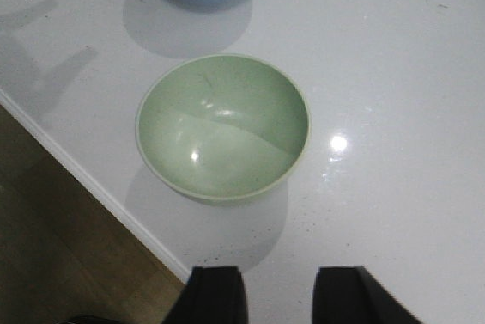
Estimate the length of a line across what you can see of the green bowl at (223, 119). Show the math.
Real span ≈ 12.9 cm
Edge pixels: (136, 128), (308, 128)
Span in the image = 308 − 136 = 172 px
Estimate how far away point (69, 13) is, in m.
0.45
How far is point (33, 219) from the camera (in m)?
1.22
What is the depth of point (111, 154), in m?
0.38
